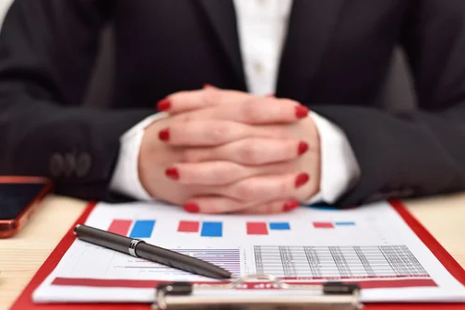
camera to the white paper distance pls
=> 461 mm.
